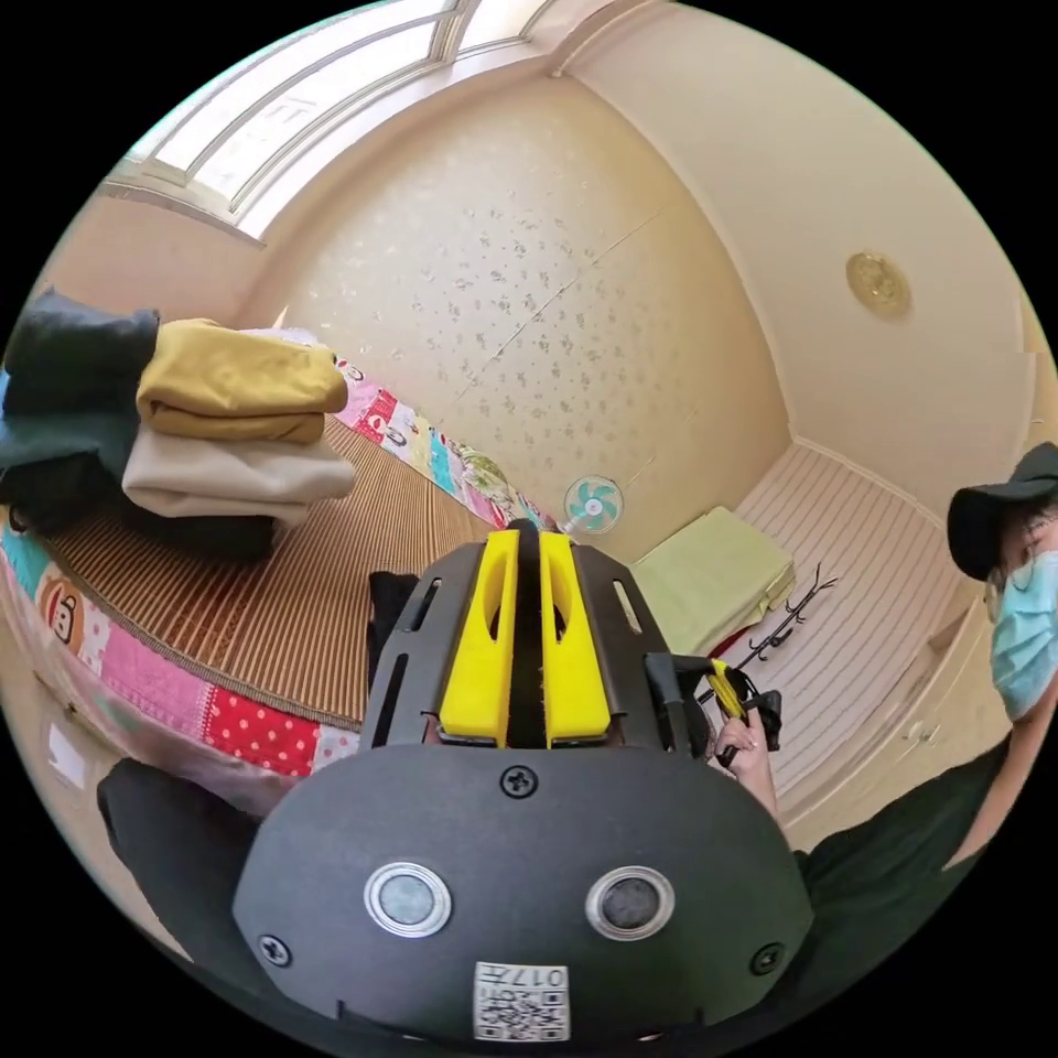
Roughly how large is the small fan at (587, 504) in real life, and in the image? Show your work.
Real span: about 36.6 cm
Opposite edges: (565, 504), (623, 504)
Span in the image = 623 - 565 = 58 px
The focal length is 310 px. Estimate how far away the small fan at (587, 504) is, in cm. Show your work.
Distance from the camera = focal length * real span / span in the image = 310 * 36.6 / 58 = 195.6 cm
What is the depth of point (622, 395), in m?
1.865
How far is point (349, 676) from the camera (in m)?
0.313
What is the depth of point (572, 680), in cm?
7.1
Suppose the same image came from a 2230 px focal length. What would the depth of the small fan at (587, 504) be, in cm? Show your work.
Distance from the camera = focal length * real span / span in the image = 2230 * 36.6 / 58 = 1407.2 cm
